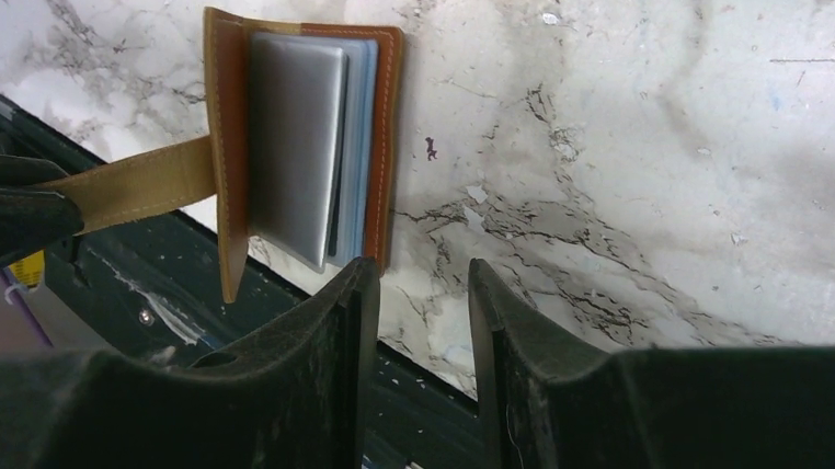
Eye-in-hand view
Input: What horizontal direction, left or right, takes the wallet at pixel (292, 159) to the brown card holder at pixel (140, 186) in this picture?
Output: Left
Input: Assess: does a 0.03 m forward motion of the gripper take the fingertips past the wallet at pixel (292, 159)? Reply YES or NO.
Output: NO
